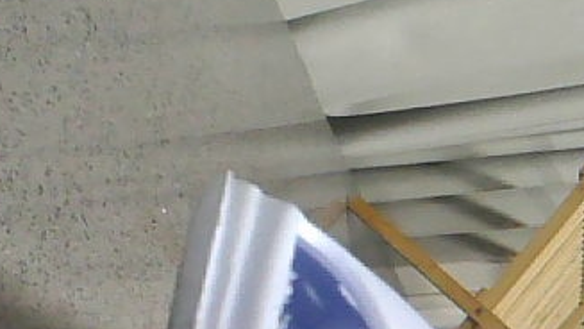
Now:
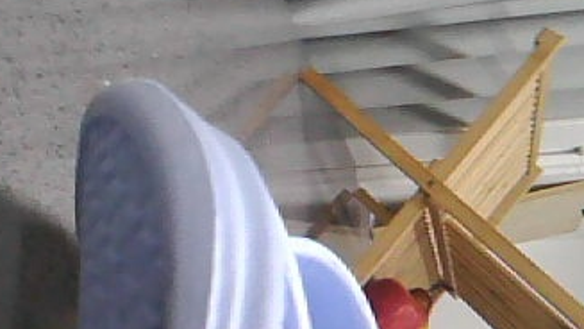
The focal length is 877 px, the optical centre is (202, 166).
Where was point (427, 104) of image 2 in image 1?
[475, 233]
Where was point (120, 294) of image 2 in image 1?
moved
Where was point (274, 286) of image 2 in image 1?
moved
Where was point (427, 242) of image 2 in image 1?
out of view
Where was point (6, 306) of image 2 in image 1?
out of view
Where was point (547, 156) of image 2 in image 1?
out of view
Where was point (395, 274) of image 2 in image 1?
out of view
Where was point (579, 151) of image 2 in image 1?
out of view
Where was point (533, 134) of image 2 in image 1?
out of view
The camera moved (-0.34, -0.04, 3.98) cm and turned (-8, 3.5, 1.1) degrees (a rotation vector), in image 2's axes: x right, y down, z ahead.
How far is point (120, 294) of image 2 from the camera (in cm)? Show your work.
Match in image 1: it moved, so can't triangulate
Depth ≈ 12.6 cm
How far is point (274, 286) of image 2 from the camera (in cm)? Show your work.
Match in image 1: it moved, so can't triangulate
Depth ≈ 10.2 cm
